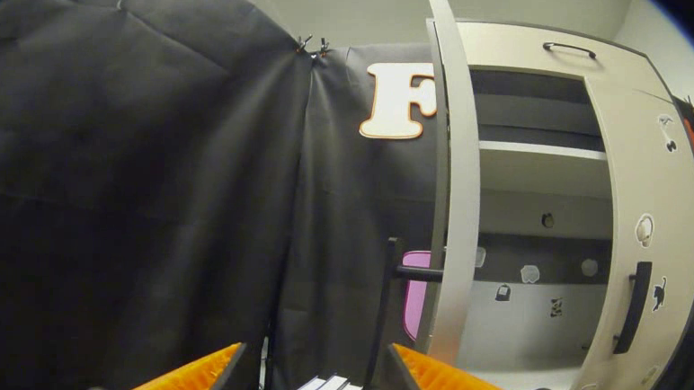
the depth at pixel column 99, row 163? No need to be exact.
0.30 m.
At what distance from the camera does pixel column 485, row 199 appear? No need to be exact.
0.60 m.
the camera and the inner shelf located at column 538, row 150 more than 0.2 m apart?
Yep.
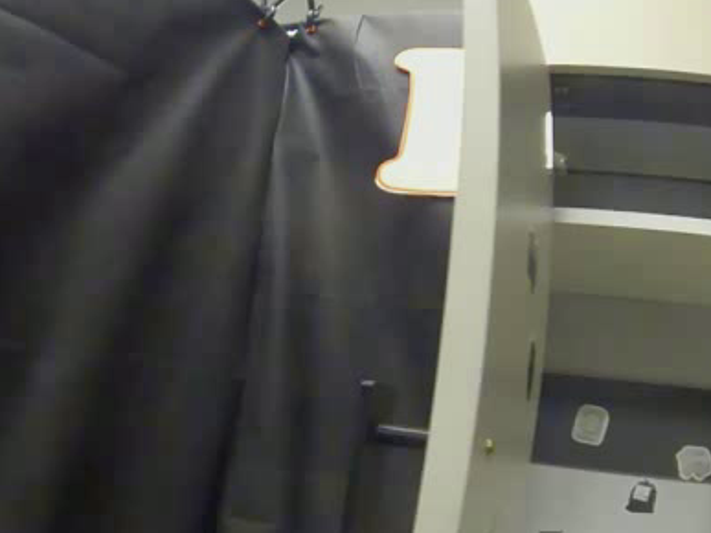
the depth at pixel column 368, row 307? No need to be exact.
0.85 m.
At what distance from the camera does pixel column 485, row 370 appear? No need to be exact.
0.18 m.
the camera and pixel column 469, row 232 more than 0.09 m apart?
Yep.
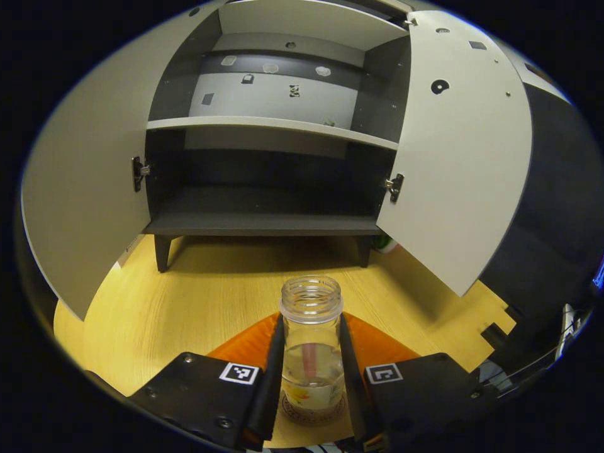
the depth at pixel column 446, row 100? No need to be exact.
0.19 m.
At what distance from the camera does the light wooden desk located at column 194, row 302 appear? No need to be exact.
0.28 m.
the camera and the cabinet located at column 263, row 220 more than 0.1 m apart?
Yep.
